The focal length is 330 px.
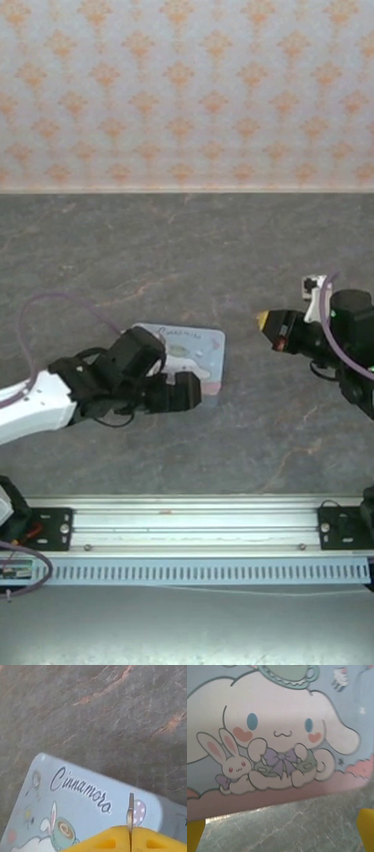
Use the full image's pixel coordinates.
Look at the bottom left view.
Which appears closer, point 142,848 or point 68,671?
point 142,848

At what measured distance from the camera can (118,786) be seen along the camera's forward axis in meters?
0.216

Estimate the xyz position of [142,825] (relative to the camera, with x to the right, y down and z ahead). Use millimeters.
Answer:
(29, 39, 194)

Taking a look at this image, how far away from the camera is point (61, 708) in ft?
1.565

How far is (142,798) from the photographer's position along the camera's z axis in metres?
0.198

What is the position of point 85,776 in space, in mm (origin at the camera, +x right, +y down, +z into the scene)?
(-5, 12, 246)

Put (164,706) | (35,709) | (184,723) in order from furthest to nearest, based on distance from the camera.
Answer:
1. (35,709)
2. (164,706)
3. (184,723)

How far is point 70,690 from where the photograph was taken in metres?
0.472

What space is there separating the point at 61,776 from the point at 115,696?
0.154 meters

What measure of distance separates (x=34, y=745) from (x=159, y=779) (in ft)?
0.847

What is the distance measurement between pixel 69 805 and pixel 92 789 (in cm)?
2.6

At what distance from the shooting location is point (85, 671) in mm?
456

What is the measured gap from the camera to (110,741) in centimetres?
36.6

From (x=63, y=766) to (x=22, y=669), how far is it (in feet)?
1.412

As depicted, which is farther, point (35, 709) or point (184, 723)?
point (35, 709)

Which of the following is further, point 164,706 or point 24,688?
point 24,688

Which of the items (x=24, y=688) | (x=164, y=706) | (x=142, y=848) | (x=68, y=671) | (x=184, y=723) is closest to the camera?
(x=142, y=848)

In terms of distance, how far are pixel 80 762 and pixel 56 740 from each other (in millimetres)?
75

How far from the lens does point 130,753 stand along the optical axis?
336 millimetres

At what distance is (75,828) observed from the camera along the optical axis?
0.238 m

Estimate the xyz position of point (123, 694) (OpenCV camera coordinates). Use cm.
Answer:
(3.5, -7.4, 37.4)

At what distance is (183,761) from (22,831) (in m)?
0.148

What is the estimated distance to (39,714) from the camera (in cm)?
52.6
